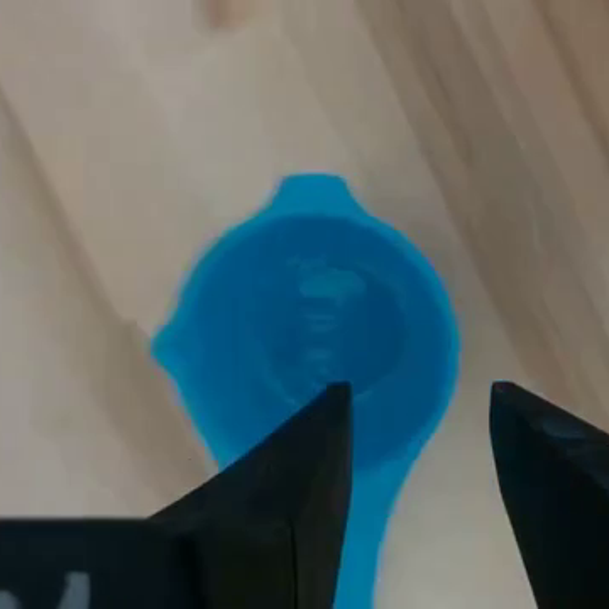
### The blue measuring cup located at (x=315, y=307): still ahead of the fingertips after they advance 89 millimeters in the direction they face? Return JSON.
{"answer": false}

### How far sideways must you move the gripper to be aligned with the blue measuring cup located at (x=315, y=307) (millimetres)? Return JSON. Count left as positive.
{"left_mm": 27}

